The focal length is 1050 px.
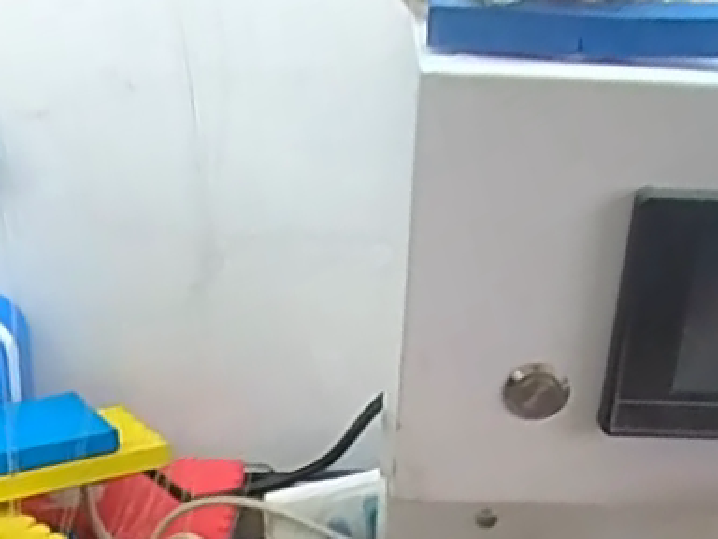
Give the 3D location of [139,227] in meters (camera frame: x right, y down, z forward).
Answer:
(-0.128, -0.025, 0.620)

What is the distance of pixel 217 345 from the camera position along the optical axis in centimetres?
64.9

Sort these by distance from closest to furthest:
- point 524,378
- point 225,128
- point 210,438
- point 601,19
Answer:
point 601,19 < point 524,378 < point 225,128 < point 210,438

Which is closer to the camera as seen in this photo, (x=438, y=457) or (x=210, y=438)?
(x=438, y=457)

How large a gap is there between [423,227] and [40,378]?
401mm

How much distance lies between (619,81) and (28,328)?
1.476 feet

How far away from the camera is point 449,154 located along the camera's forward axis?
0.30 m

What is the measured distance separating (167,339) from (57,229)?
0.303ft

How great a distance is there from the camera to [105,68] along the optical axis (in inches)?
22.95

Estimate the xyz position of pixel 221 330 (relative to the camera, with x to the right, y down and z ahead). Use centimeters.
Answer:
(-8.4, 3.7, 64.5)

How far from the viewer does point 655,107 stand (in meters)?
0.29

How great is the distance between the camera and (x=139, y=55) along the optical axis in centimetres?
58.0

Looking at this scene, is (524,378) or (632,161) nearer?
(632,161)

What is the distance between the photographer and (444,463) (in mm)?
354

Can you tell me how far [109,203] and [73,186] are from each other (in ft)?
0.07

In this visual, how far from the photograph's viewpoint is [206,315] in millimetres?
642

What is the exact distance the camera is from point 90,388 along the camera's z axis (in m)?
0.65

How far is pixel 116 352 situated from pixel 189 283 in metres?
0.06

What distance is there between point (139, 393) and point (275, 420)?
8.5cm

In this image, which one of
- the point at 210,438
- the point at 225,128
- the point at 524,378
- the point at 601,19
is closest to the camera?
the point at 601,19

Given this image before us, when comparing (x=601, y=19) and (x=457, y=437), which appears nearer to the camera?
(x=601, y=19)

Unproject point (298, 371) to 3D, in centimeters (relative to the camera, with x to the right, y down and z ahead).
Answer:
(-3.7, 6.3, 65.3)

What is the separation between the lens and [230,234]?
2.042 feet
